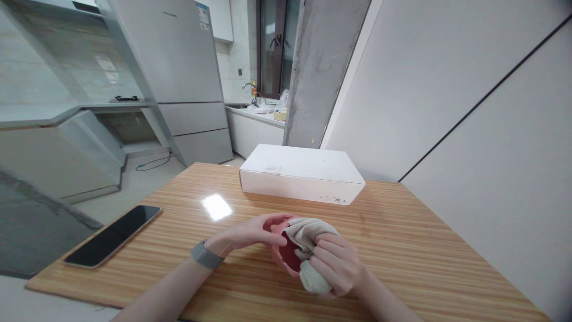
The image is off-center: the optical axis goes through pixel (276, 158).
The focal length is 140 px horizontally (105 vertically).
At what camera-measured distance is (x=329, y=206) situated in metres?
0.42

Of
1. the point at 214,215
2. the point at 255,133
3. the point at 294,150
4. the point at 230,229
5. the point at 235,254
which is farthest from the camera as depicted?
the point at 255,133

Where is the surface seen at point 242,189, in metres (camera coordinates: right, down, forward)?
(-0.112, 0.134, 0.457)

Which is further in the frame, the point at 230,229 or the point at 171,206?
the point at 171,206

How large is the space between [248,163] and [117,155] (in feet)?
7.11

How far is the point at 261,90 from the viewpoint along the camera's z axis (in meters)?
1.94

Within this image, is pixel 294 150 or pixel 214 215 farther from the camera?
pixel 294 150

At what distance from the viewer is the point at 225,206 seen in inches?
16.15

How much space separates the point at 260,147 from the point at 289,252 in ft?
1.42

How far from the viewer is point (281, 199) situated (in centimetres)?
44.1

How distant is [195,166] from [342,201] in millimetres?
581

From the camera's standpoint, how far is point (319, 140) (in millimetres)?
702

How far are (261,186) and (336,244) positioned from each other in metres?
0.26

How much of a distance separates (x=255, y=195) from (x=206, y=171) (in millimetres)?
252

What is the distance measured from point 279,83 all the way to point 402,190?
5.903 ft

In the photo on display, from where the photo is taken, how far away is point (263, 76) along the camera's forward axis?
1.82 meters

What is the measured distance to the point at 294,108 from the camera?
2.396 ft

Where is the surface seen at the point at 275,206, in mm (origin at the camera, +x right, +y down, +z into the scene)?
(-5, 188, 414)

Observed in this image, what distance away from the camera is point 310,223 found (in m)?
0.24

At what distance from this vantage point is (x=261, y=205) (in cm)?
41.8

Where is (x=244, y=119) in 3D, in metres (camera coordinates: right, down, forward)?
(-0.333, -0.539, 1.425)

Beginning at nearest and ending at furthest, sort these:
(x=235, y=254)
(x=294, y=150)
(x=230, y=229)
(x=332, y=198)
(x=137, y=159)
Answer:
(x=230, y=229) → (x=235, y=254) → (x=332, y=198) → (x=294, y=150) → (x=137, y=159)

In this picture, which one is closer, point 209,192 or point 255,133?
point 209,192
